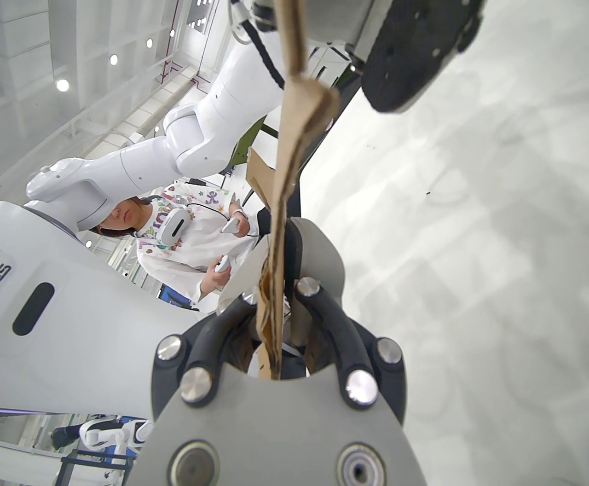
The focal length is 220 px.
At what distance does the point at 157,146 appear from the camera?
1.384 ft

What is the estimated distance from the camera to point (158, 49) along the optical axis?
4837mm

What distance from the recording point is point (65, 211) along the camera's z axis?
1.231 ft

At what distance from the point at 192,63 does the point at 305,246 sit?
723.5cm

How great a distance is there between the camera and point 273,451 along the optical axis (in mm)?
46

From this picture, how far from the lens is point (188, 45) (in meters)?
5.033

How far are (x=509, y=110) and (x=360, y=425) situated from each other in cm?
30.2

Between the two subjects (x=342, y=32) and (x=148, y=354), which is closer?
(x=342, y=32)

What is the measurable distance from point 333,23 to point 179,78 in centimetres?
706.0

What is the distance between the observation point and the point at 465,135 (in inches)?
9.37

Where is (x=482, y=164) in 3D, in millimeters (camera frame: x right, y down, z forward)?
(197, -67, 213)

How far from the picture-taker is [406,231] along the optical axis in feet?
0.910

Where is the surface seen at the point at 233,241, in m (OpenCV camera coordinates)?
(-0.234, 0.049, 0.897)

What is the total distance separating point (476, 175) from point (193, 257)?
2.770 feet

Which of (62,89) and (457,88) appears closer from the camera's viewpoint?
(457,88)

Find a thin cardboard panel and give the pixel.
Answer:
(287,152)

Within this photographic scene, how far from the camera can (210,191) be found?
0.928 meters

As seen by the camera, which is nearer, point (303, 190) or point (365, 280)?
point (365, 280)
